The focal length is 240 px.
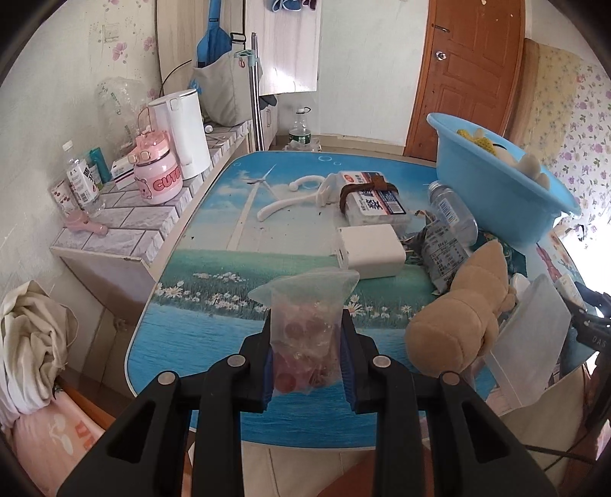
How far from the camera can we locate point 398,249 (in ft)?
0.532

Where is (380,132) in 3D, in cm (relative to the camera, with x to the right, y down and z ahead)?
(54.7, -91.4, 151.1)

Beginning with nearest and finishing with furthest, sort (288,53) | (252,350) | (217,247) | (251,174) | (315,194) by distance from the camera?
(252,350)
(217,247)
(315,194)
(251,174)
(288,53)

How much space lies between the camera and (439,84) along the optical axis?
1127 mm

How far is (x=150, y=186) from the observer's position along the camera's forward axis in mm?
395

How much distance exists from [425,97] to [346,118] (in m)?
0.627

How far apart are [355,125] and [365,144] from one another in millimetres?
167

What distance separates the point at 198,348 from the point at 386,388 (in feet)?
0.397

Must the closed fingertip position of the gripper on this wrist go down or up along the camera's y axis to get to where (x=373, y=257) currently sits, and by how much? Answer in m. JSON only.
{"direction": "up", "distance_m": 0.034}

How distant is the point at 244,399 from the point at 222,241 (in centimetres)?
16.3

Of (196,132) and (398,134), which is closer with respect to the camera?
(196,132)

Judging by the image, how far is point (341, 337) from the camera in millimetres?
100

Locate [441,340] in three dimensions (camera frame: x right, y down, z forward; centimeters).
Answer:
(7.0, 4.4, 10.2)

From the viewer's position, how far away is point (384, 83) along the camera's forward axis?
1220mm

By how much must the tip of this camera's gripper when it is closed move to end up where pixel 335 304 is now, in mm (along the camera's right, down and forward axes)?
(14, -12, -22)

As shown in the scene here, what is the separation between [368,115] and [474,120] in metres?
0.893

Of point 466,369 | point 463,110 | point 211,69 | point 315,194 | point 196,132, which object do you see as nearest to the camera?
point 466,369

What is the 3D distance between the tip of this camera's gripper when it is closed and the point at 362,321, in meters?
0.045

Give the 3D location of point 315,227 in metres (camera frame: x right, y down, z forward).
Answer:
(0.008, -0.026, 0.216)

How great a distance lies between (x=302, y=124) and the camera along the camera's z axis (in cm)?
144.2

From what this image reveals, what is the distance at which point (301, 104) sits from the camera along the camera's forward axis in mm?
1392

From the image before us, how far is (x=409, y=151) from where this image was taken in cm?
158.9

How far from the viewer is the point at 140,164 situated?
0.362 meters

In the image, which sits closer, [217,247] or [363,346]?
[363,346]

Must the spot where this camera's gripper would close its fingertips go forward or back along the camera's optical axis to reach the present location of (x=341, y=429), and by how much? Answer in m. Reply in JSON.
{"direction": "back", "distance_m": 0.027}

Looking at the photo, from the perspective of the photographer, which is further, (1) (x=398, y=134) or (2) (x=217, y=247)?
(1) (x=398, y=134)

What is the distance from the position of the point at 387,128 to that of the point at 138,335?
1824 mm
